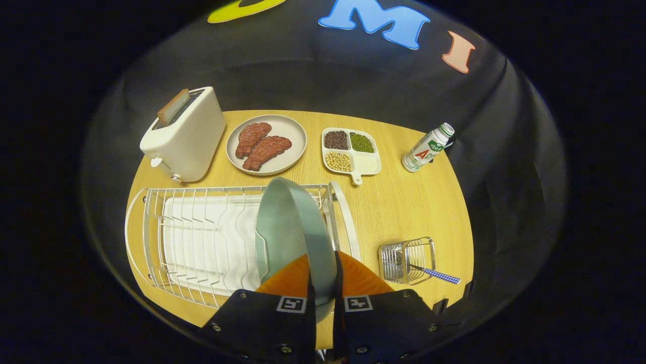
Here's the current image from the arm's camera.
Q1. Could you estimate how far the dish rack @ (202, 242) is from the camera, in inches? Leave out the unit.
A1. 9.3

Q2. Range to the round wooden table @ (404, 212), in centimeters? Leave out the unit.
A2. 37.2

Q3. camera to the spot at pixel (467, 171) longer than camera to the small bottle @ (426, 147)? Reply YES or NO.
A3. YES.

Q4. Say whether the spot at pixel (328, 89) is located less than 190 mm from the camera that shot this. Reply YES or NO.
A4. NO.

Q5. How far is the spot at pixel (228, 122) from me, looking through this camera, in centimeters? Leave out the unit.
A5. 38.8

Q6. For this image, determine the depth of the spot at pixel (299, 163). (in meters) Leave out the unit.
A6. 0.371

